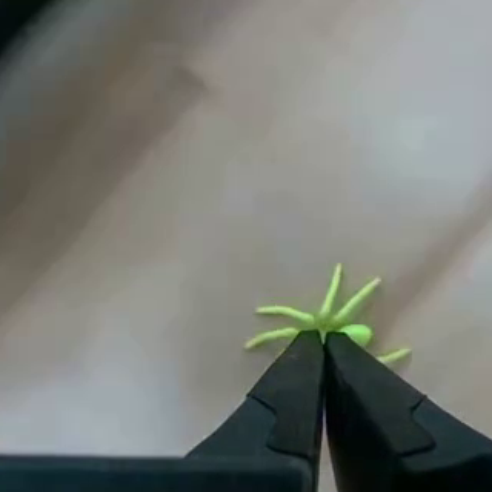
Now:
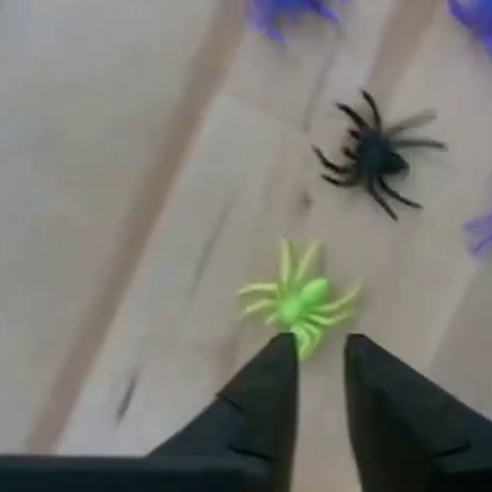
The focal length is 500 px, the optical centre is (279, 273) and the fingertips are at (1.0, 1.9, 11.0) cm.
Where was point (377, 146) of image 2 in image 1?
out of view
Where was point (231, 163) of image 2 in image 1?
[487, 294]
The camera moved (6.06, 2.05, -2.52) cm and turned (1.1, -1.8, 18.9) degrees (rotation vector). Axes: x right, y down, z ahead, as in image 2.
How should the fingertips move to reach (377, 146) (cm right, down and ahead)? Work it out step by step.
Same point in image 1: out of view, so can't triangulate
Depth by eye ≈ 13.3 cm
Right of the camera = (x − centre x) × depth ÷ focal length = (377 − 279) × 13.3 ÷ 500 = 2.6 cm
Down from the camera = (y − centre y) × depth ÷ focal length = (146 − 273) × 13.3 ÷ 500 = -3.4 cm
From the fingertips = (right, down, depth) − fingertips = (2.6, -3.4, 13.3) − (1.0, 1.9, 11.0) = (1.6, -5.3, 2.3) cm
Between the fingers? no
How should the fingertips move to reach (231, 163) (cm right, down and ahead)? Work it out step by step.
Same point in image 1: (487, 294)
Lens distortion: small
Corrected for the turn = (487, 294) rotated by (-1.1, 1.8, -18.9) degrees = (502, 232)
Disparity in x = 502 − 231 = 271 px
Pixels from centre = 502 − 279 = 223 px
Depth = (focal length × move right − pixels from centre × move ahead) ÷ disparity = (500 × 6.06 − 223 × (-2.52)) ÷ 271 = (3030 − (-561.96)) ÷ 271 = 3591.96 ÷ 271 = 13.3 cm
Right of the camera = (x − centre x) × depth ÷ focal length = (231 − 279) × 13.3 ÷ 500 = -1.3 cm
Down from the camera = (y − centre y) × depth ÷ focal length = (163 − 273) × 13.3 ÷ 500 = -2.9 cm
From the fingertips = (right, down, depth) − fingertips = (-1.3, -2.9, 13.3) − (1.0, 1.9, 11.0) = (-2.3, -4.8, 2.3) cm
Between the fingers? no
